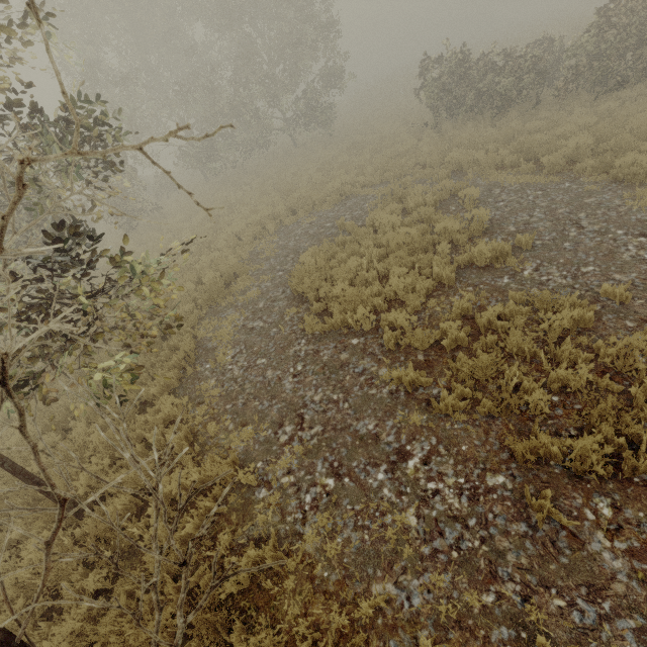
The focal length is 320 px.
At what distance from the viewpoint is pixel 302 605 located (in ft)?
12.3

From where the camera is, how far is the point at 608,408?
3.88 m

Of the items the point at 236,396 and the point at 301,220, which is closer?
the point at 236,396

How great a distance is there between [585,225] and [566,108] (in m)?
9.76

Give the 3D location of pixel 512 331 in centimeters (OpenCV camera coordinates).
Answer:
(304, 12, 522)

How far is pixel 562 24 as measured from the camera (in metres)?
27.5

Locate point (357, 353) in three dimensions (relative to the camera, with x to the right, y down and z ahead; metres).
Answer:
(0.70, 0.61, 6.64)

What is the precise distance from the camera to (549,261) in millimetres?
7039

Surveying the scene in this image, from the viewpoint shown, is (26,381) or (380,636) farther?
(26,381)

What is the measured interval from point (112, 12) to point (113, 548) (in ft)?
92.2

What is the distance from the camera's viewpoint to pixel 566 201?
869cm

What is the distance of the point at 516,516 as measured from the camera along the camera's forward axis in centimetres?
378

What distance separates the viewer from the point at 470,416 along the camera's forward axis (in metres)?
4.88

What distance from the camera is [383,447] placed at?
16.1 ft

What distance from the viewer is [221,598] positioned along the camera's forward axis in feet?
13.2

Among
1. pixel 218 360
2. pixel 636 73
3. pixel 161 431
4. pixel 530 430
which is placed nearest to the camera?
pixel 530 430

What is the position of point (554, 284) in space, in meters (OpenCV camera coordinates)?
(4.61, -0.78, 6.46)

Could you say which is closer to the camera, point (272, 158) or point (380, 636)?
point (380, 636)

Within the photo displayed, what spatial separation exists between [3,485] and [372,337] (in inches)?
293

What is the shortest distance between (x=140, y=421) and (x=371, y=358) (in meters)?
4.99

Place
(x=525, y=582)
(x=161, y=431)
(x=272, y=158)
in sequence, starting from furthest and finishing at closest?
(x=272, y=158)
(x=161, y=431)
(x=525, y=582)

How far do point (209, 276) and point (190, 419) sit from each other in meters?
5.42

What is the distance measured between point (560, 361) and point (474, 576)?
135 inches
